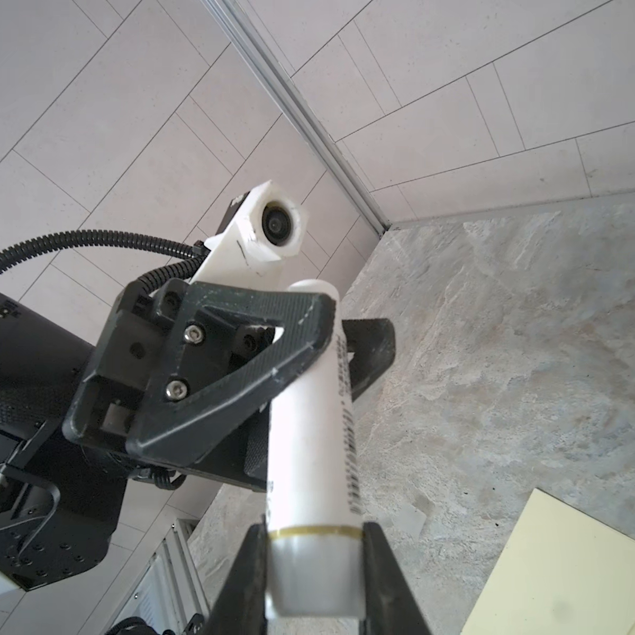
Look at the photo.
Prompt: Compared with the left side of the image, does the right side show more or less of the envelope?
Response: More.

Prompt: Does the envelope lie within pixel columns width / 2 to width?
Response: Yes.

